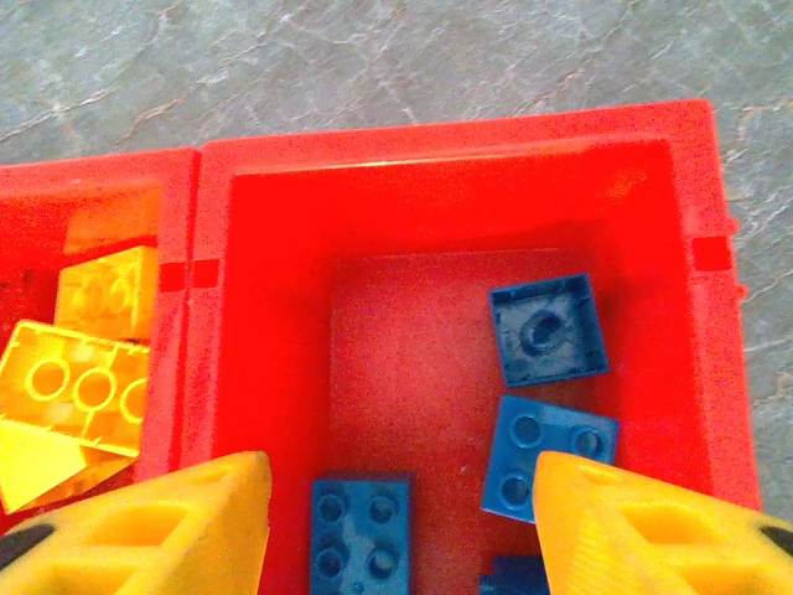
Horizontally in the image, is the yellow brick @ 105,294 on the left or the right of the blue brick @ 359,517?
Left
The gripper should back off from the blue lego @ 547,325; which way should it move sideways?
Left
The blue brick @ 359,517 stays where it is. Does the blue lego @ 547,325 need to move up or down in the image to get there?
Down
